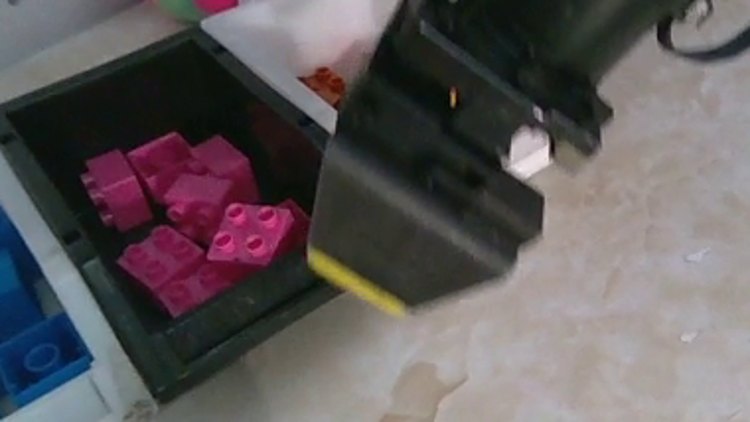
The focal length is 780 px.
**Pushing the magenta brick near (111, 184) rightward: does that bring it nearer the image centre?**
Yes

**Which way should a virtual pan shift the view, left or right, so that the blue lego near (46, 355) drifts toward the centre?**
Left

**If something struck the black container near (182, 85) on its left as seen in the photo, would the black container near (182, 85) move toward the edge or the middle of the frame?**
The middle

